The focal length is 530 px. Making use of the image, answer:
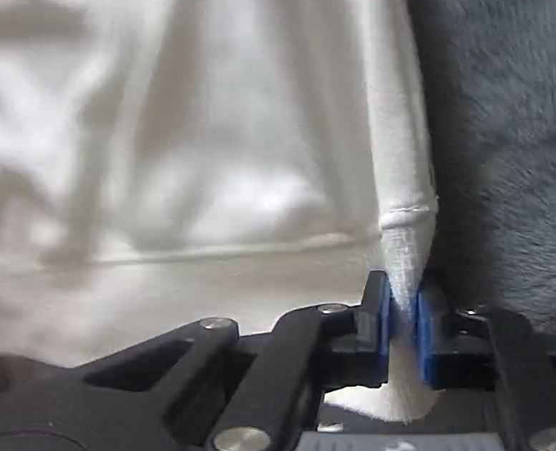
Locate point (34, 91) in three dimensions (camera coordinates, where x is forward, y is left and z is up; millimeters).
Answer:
(272, 138, 68)

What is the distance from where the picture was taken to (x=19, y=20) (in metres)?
0.27

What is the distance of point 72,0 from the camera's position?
244 mm

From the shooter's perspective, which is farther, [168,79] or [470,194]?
[168,79]

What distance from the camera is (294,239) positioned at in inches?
6.78

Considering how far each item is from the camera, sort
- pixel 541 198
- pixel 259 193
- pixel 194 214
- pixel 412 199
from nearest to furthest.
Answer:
pixel 412 199 → pixel 541 198 → pixel 259 193 → pixel 194 214

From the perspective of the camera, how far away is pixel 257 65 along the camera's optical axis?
6.80 inches

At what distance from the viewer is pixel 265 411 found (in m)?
0.07

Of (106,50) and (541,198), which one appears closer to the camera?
(541,198)

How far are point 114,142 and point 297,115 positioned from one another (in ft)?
0.36

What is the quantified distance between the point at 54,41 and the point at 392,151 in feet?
0.69

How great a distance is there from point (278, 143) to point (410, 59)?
0.183ft

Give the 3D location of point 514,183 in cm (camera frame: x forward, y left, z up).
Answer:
(15.3, -7.2, 1.2)

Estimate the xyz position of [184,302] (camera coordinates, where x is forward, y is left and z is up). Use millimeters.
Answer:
(212, 38, -31)

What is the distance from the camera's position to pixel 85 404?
7.3 cm

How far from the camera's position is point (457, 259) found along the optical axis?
169mm

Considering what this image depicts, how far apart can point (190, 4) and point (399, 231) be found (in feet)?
0.43

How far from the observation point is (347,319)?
0.10 metres

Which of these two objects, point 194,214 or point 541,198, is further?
point 194,214

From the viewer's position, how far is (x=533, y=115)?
5.72 inches

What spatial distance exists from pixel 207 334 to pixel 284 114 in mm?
91

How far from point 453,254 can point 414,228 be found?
5.0cm

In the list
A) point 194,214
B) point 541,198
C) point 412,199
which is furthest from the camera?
point 194,214
